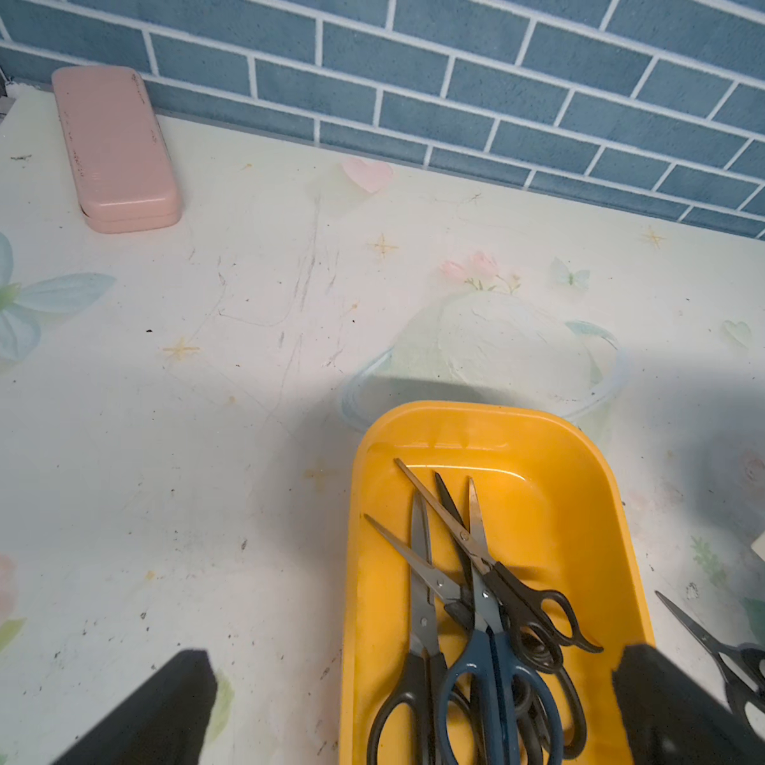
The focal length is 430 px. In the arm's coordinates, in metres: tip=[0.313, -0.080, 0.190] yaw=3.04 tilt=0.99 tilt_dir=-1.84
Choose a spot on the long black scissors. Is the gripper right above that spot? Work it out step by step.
Long black scissors: at (748, 657)
Going straight down, the gripper lands at: (352, 652)
Error right in the image ~ 0.288 m
Error up in the image ~ -0.005 m
Image right, in the arm's axes = (cos(yaw), sin(yaw)) = (cos(3.04), sin(3.04)) = (-0.995, 0.101)
Image up, in the arm's axes = (-sin(yaw), cos(yaw)) = (-0.101, -0.995)
Move = error right * image right + error up * image up = 0.288 * (-0.995, 0.101) + (-0.005) * (-0.101, -0.995) = (-0.286, 0.034) m
Target = tip + move = (0.313, -0.080) + (-0.286, 0.034) = (0.027, -0.046) m
Length of the move = sqrt((-0.286)**2 + 0.034**2) = 0.288 m
Lined up (within 0.02 m)? 0.288 >= 0.02, so no
